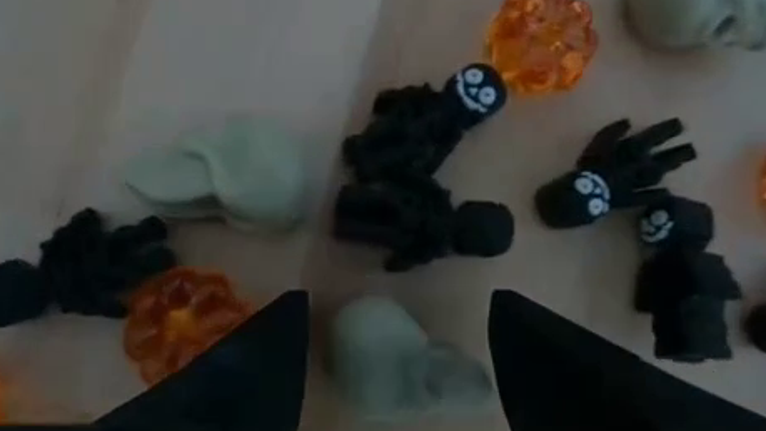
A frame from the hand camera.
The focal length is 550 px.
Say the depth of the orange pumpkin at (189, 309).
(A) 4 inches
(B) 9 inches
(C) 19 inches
(A) 4 inches
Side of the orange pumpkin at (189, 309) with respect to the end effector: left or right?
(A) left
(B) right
(A) left
